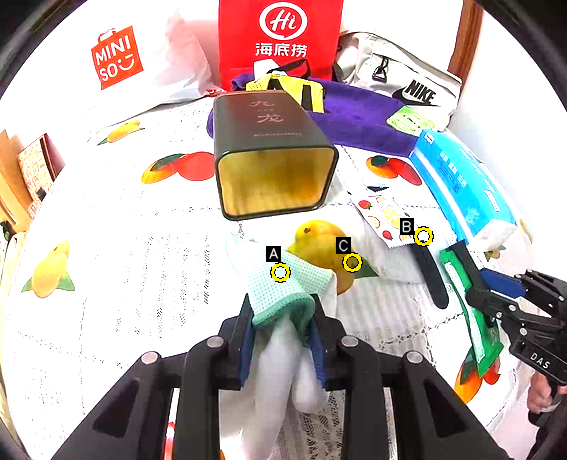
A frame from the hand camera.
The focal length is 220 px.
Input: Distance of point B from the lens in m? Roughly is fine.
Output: approximately 0.16 meters
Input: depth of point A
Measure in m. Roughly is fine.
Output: approximately 0.11 meters
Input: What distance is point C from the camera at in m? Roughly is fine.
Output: approximately 0.15 meters
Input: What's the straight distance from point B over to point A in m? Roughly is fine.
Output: approximately 0.14 meters
